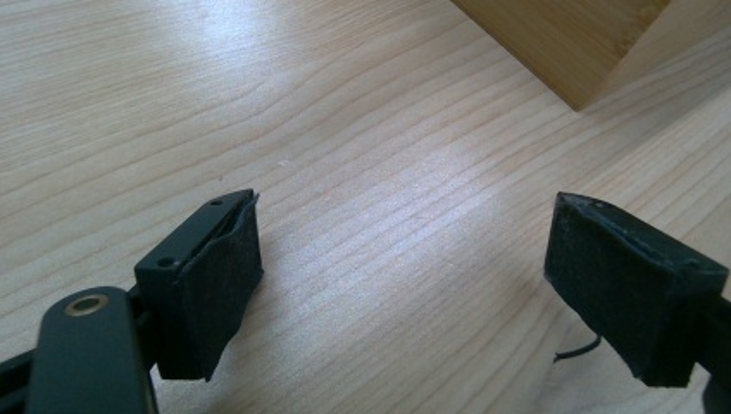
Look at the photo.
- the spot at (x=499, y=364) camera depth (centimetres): 9.6
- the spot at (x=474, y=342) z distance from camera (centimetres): 9.8
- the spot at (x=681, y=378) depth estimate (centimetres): 6.4
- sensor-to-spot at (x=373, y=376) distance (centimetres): 9.3
